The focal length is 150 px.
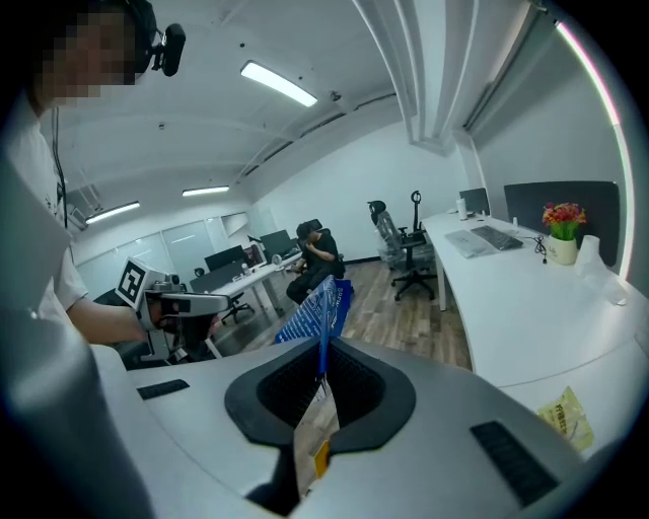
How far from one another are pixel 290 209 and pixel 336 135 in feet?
6.811

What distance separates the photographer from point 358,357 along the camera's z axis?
7.6cm

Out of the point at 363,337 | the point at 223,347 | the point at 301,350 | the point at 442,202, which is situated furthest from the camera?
the point at 442,202

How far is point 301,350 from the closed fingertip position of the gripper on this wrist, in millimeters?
22

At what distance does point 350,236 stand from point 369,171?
138.0 cm

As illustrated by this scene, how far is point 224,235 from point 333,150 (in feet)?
11.899

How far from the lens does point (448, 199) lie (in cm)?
204.5

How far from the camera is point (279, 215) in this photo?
413.1 centimetres

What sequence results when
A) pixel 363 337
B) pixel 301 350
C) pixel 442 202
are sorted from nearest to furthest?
pixel 301 350 < pixel 363 337 < pixel 442 202

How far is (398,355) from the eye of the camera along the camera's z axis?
77 millimetres

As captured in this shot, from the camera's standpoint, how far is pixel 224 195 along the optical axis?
3912 mm

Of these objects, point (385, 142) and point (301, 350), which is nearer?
point (301, 350)

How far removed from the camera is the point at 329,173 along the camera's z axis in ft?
9.918

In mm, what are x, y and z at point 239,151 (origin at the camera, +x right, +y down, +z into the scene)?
(-2058, -2706, 2955)

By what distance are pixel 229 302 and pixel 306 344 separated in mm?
190

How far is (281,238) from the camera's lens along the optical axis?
2574 mm

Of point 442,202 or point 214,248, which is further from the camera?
point 214,248

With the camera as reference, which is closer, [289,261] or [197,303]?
[197,303]

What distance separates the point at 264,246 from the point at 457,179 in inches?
129.30

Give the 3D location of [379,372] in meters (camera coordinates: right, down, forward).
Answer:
(0.026, 0.052, 0.062)

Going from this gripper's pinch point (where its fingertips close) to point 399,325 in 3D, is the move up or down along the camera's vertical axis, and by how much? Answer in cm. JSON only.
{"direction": "down", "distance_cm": 52.6}

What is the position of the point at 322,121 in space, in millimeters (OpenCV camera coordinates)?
(-46, -3137, 2676)

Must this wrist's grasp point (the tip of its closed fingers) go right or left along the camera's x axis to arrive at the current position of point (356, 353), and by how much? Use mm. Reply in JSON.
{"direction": "right", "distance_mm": 25}

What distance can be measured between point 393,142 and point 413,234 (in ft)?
6.030

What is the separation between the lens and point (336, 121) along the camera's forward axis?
2.529 m

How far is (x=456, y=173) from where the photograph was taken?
1.728m

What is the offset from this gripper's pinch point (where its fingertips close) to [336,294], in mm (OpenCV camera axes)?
(16, -26, 24)
